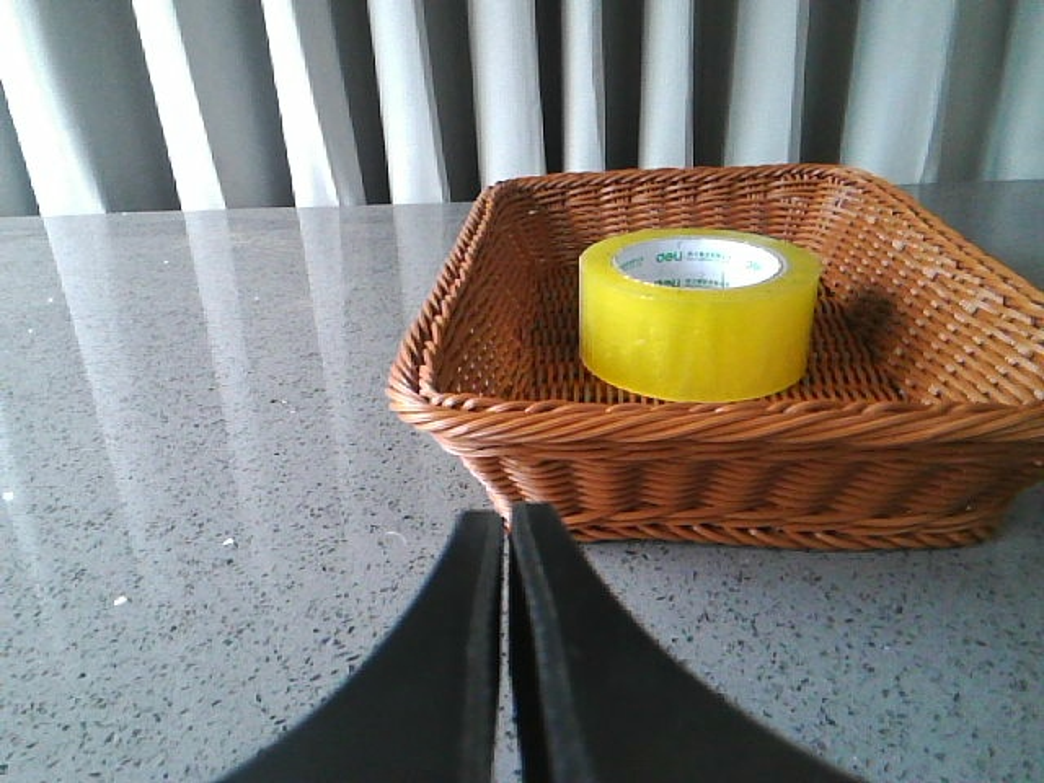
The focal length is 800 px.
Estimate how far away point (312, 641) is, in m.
0.256
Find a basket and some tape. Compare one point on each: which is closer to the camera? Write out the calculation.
Basket: pixel (907, 436), depth: about 22.8 cm
Tape: pixel (694, 314), depth: about 33.8 cm
Compare the depths: 22.8 < 33.8
Closer: basket
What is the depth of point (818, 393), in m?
0.365
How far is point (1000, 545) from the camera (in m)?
0.278
